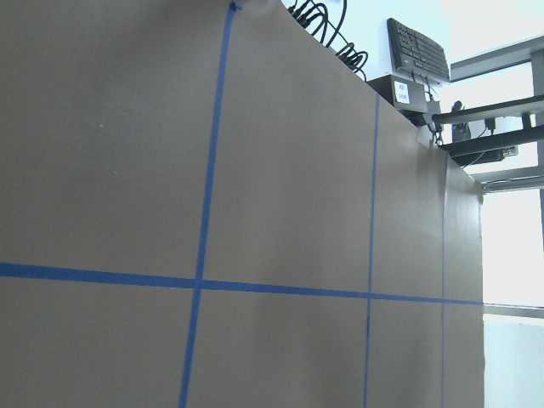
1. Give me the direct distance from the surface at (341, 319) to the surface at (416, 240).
About 35 cm.
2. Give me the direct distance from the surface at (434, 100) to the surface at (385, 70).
About 25 cm.
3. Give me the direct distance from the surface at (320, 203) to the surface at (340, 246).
About 9 cm.
